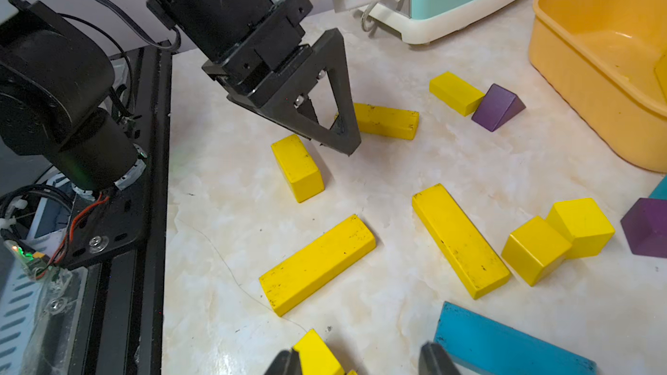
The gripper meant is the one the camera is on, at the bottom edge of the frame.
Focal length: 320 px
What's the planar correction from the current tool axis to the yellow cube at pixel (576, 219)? Right by 15.6 centimeters, down by 3.8 centimeters.
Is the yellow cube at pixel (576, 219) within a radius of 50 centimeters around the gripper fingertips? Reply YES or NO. YES.
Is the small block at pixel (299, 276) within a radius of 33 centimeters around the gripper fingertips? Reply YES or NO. YES.
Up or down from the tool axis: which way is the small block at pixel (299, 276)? Down.
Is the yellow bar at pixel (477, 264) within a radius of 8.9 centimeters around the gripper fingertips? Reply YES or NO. NO.
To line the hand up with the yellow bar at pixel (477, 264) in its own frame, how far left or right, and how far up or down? Right by 8.5 centimeters, down by 6.6 centimeters.
